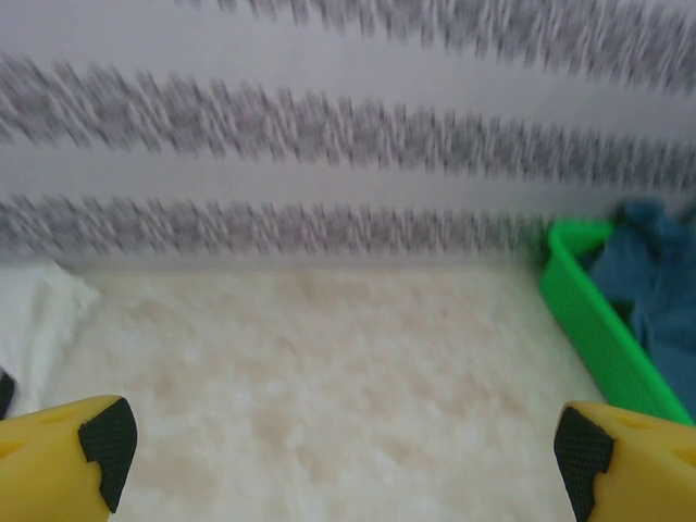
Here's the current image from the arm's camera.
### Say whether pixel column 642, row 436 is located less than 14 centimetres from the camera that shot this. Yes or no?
yes

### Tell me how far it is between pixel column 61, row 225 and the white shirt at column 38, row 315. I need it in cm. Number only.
9.4

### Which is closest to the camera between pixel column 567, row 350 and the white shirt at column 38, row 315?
white shirt at column 38, row 315

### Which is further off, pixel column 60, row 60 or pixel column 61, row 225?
pixel column 61, row 225

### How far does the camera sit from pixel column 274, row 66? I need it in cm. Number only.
37.5

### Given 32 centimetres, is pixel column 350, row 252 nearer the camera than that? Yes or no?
no

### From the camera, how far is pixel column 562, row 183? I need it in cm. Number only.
57.3

